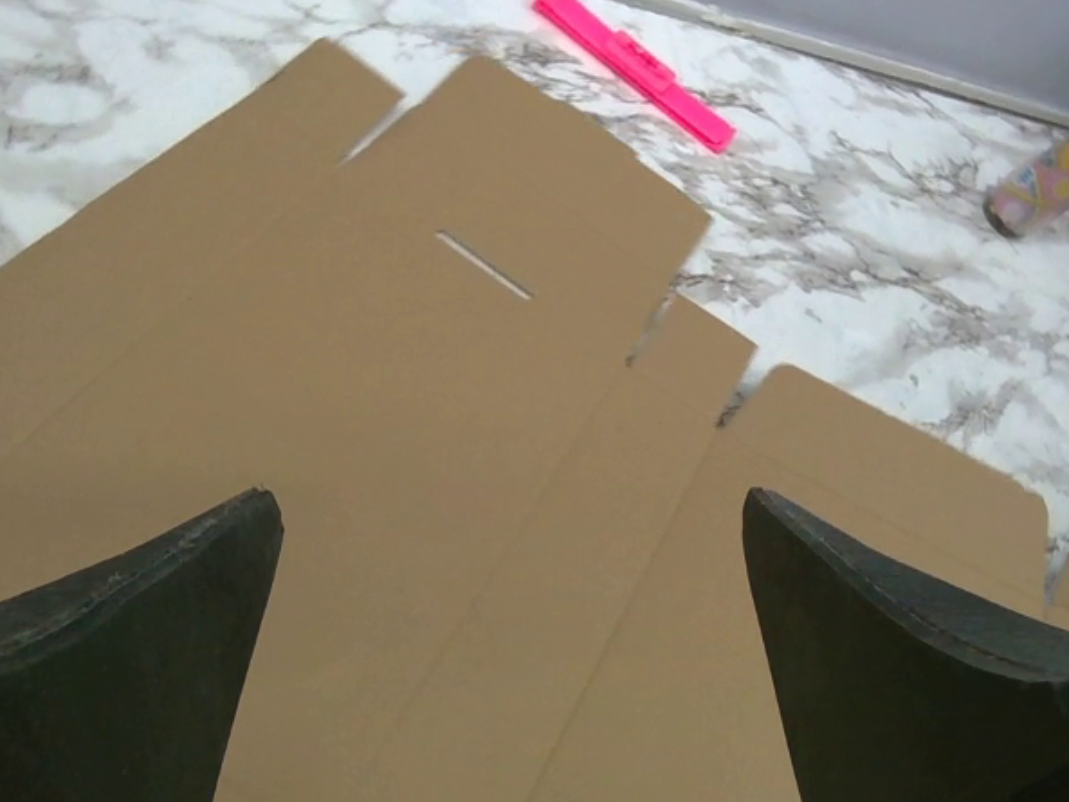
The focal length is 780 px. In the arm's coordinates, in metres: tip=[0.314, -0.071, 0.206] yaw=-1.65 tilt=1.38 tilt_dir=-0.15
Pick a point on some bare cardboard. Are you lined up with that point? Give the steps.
Bare cardboard: pixel (460, 381)
Spot straight below the gripper: (354, 674)
Error right in the image ≈ 0.036 m
Error up in the image ≈ 0.138 m
Image right, in the arm's axes = (cos(yaw), sin(yaw)) = (cos(-1.65), sin(-1.65)) = (-0.079, -0.997)
Image up, in the arm's axes = (-sin(yaw), cos(yaw)) = (0.997, -0.079)
Move = error right × image right + error up × image up = 0.036 × (-0.079, -0.997) + 0.138 × (0.997, -0.079) = (0.135, -0.047) m
New position = tip + move = (0.314, -0.071) + (0.135, -0.047) = (0.449, -0.118) m
Distance to move = √(0.135² + (-0.047)²) = 0.143 m
Lined up (within 0.02 m)? 0.143 ≥ 0.02, so no
